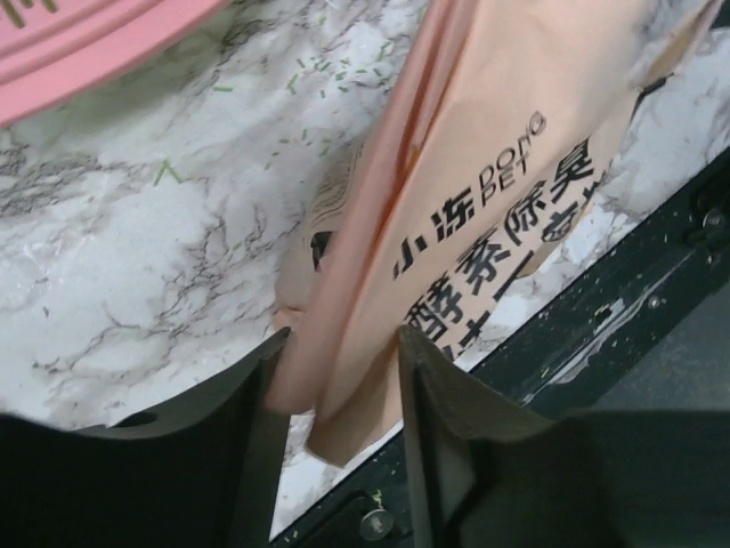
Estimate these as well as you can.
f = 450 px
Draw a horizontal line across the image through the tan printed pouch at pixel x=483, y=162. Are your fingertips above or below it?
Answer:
Below
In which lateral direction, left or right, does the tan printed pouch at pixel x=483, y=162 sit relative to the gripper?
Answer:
Right
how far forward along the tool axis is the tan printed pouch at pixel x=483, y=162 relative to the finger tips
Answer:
About 33 mm
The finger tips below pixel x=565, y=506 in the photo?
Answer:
No
